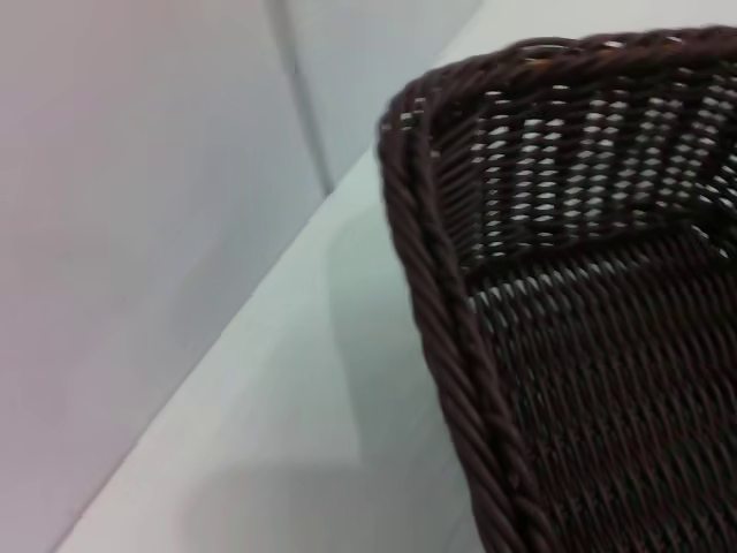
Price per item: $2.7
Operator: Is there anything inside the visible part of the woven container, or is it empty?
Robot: It looks empty
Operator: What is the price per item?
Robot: $2.7
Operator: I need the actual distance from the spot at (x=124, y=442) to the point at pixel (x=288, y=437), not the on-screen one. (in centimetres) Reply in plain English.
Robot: I get 8 centimeters.
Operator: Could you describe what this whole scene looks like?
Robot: A dark brown woven basket with a thick braided rim sits on a smooth white surface, partly cut off at the right side of the view. To the left is a plain pale grey panel or wall with a darker vertical line near the top. Soft shadows fall on the white surface beside the basket.
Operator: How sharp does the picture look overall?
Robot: Rather soft and slightly blurry
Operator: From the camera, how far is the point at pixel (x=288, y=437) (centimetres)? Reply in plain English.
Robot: About 35 centimeters from the camera.
